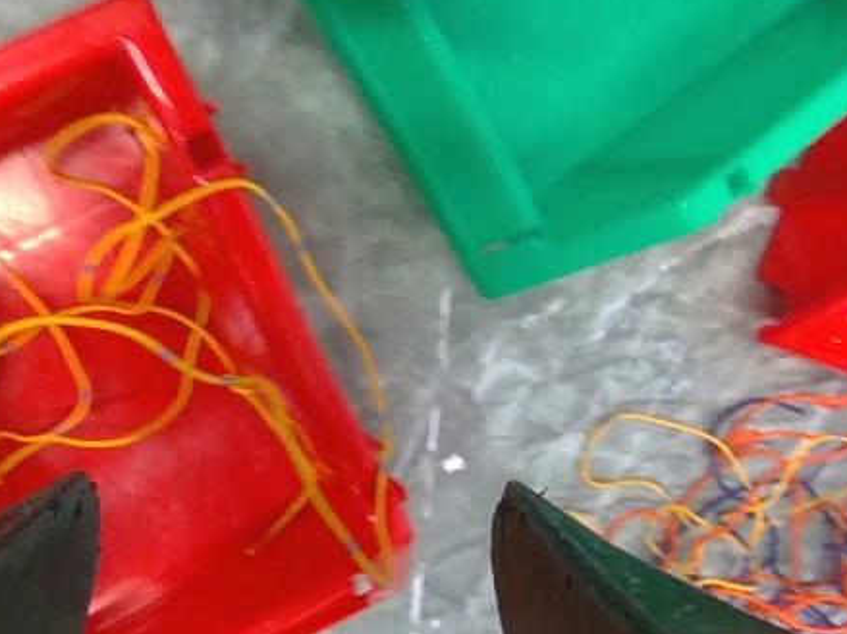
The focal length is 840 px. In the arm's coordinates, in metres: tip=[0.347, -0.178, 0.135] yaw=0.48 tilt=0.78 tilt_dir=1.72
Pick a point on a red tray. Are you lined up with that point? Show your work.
Red tray: at (203, 609)
Spot straight below the gripper: (196, 391)
Gap right in the image: about -0.001 m
Gap up in the image: about -0.066 m
Image right, in the arm's axes = (cos(yaw), sin(yaw)) = (cos(0.48), sin(0.48)) = (0.887, 0.462)
Image up, in the arm's axes = (-sin(yaw), cos(yaw)) = (-0.462, 0.887)
Move = gap right * image right + gap up * image up = -0.001 * (0.887, 0.462) + (-0.066) * (-0.462, 0.887) = (0.030, -0.059) m
Target = tip + move = (0.347, -0.178) + (0.030, -0.059) = (0.377, -0.237) m
Distance to move = sqrt(0.030^2 + (-0.059)^2) = 0.066 m
Lined up (within 0.02 m)? 0.066 >= 0.02, so no
